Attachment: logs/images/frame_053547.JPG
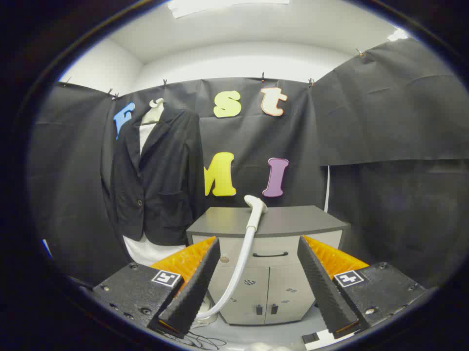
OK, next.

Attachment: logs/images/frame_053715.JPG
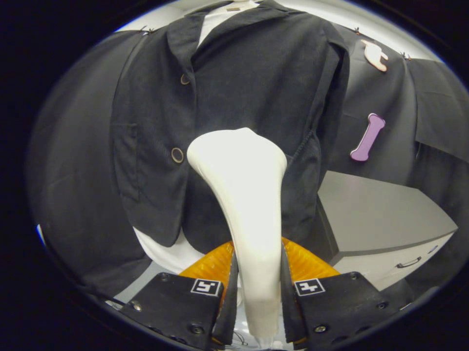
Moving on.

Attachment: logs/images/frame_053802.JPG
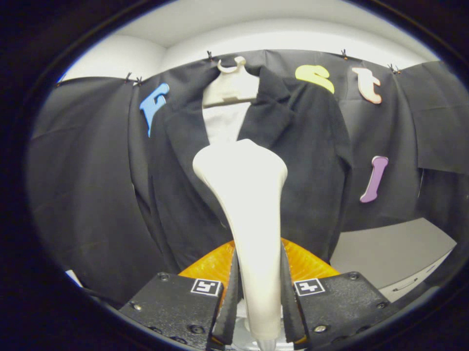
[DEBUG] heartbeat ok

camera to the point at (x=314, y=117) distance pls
233 millimeters
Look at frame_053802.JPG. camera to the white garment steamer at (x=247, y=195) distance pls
125 millimeters
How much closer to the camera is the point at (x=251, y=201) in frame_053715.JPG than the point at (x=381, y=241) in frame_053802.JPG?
187 millimeters
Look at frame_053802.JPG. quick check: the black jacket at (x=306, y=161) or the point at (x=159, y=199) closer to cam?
The black jacket at (x=306, y=161)
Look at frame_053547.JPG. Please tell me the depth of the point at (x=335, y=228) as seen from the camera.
424 millimeters
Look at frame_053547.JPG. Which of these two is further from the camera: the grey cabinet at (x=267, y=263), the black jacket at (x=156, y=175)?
The black jacket
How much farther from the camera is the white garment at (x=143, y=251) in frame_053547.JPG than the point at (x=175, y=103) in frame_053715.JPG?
330 millimeters
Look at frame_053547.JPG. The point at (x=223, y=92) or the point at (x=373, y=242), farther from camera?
The point at (x=223, y=92)
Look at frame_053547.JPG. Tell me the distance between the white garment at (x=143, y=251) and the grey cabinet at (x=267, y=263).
503 millimeters
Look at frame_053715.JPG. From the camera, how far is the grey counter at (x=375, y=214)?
204 millimeters
